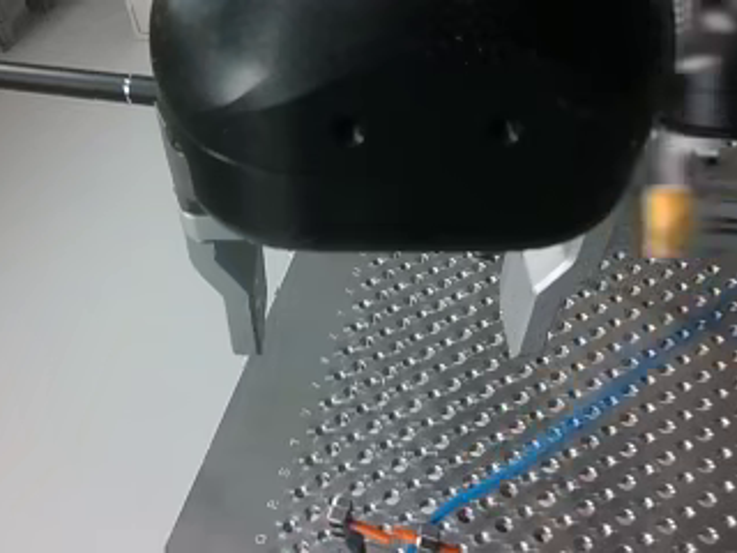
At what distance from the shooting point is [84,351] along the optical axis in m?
1.408

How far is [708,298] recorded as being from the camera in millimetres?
467

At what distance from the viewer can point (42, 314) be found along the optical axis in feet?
4.825

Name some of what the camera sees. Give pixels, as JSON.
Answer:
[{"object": "blue cable", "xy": [586, 413]}, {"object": "small orange-ended fitting", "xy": [390, 535]}]

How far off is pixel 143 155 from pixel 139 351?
0.606m

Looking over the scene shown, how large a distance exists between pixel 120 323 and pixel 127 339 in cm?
4.9

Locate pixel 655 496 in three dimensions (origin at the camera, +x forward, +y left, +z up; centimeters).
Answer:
(37.9, -15.2, -11.7)

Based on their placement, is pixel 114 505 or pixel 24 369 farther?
pixel 24 369

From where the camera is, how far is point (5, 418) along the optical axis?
51.39 inches

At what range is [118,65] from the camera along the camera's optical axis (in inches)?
76.55

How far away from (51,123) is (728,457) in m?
1.902

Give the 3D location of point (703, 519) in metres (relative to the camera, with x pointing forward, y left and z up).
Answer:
(0.370, -0.172, -0.126)

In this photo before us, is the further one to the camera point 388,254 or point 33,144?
point 33,144

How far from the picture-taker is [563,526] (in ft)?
1.225

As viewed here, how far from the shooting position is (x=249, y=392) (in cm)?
43.4

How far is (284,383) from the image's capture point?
0.437 m

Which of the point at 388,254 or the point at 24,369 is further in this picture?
the point at 24,369

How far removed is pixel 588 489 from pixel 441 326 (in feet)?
0.443
